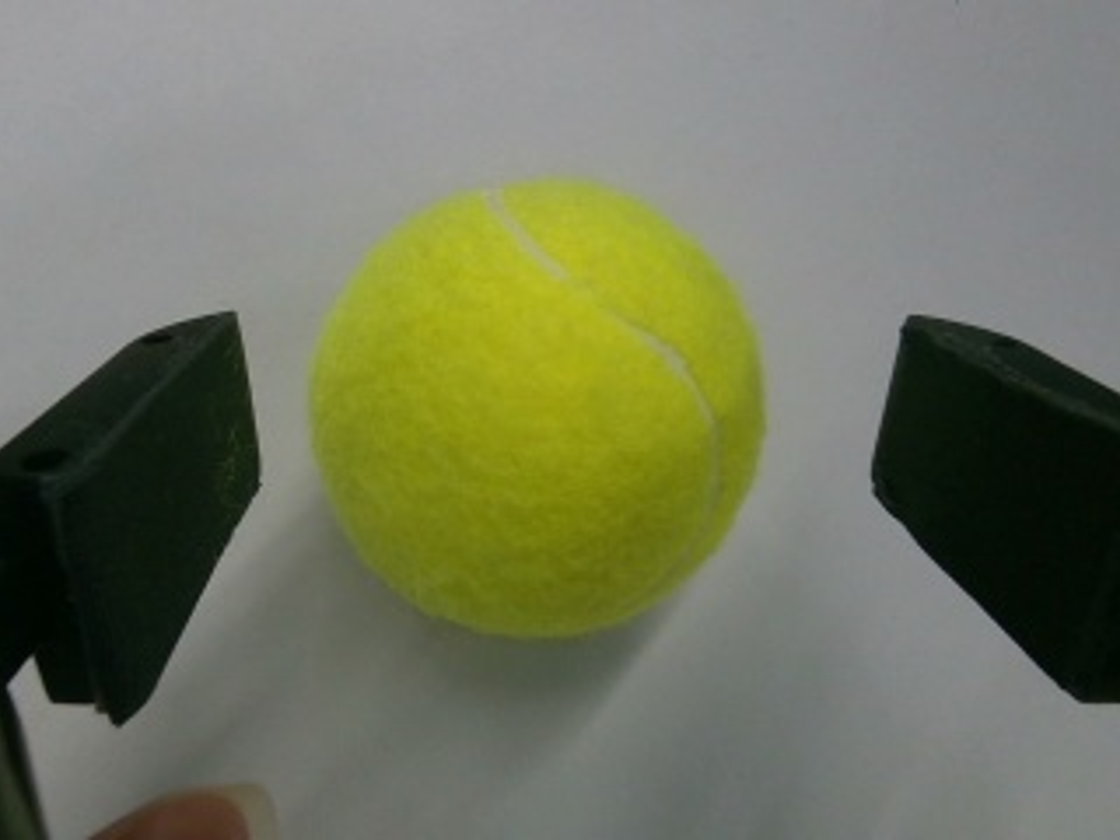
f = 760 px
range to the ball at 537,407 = 8 cm
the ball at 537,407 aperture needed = 6 cm
